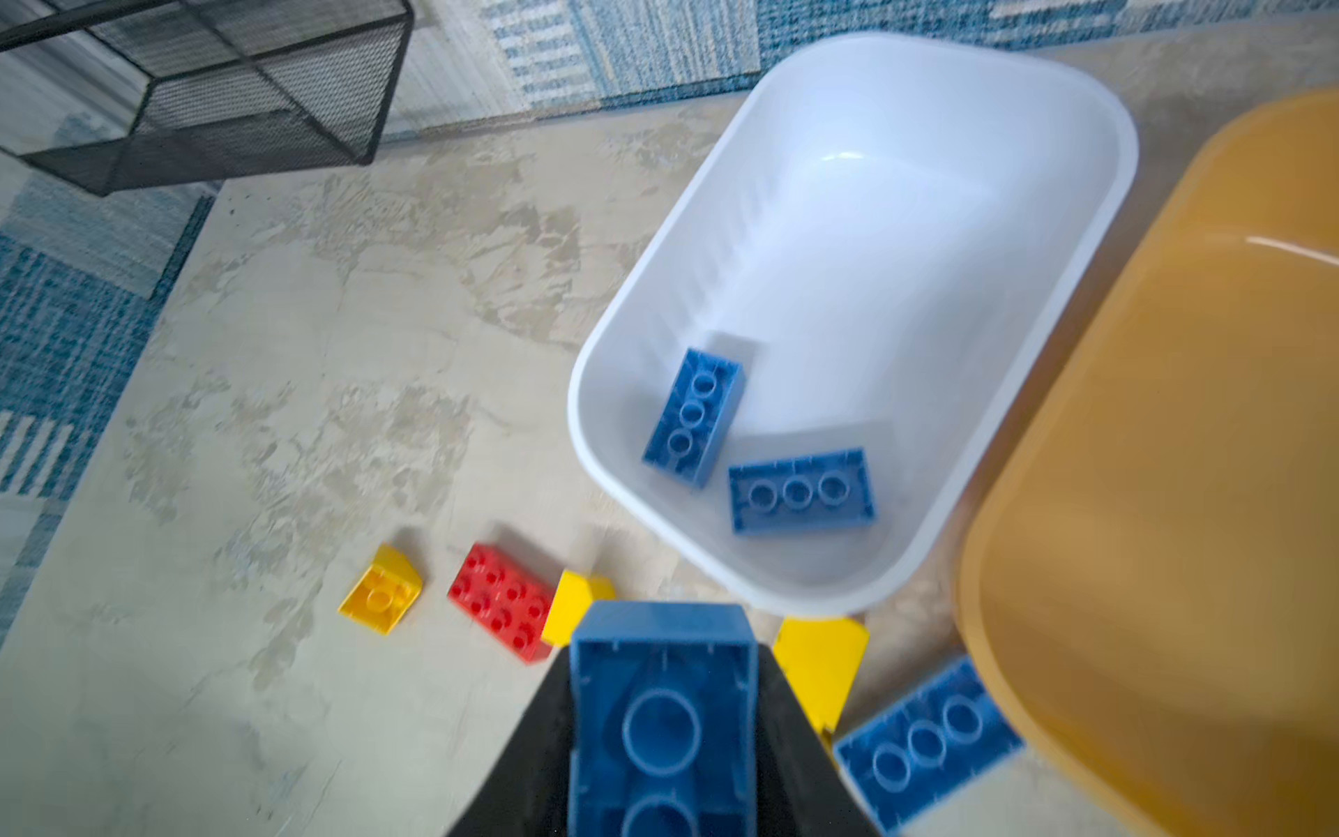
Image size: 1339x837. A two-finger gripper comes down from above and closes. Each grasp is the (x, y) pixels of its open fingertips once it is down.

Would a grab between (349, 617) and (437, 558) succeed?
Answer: Yes

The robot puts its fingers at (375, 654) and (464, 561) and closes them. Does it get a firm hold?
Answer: No

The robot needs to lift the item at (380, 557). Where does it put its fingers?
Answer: [[361, 631], [427, 560]]

